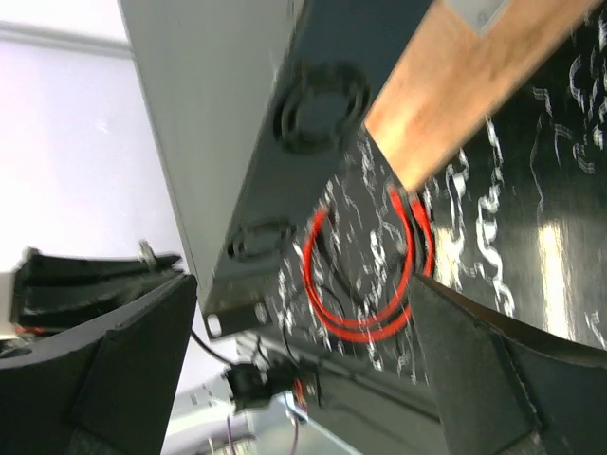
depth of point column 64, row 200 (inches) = 32.4
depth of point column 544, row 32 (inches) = 12.6
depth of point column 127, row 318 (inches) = 3.8
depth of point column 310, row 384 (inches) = 28.1
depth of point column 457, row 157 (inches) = 16.3
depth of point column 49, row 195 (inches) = 31.8
